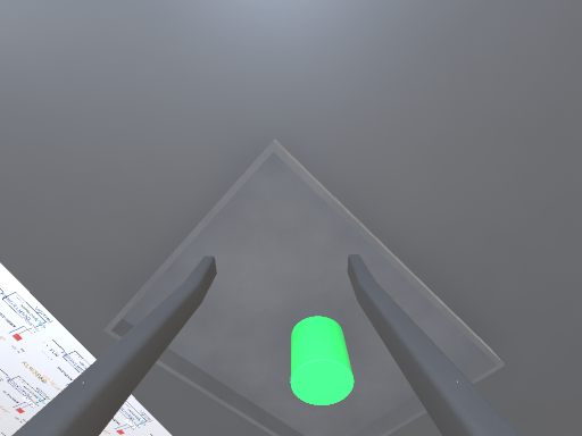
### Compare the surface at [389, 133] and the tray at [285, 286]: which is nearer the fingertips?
tray

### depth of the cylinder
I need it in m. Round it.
0.17

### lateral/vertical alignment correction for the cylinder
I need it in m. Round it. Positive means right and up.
[0.02, -0.08]

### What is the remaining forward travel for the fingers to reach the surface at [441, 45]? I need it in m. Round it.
0.05

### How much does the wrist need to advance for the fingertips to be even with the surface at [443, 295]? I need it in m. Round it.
0.05

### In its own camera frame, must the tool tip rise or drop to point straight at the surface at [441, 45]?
up

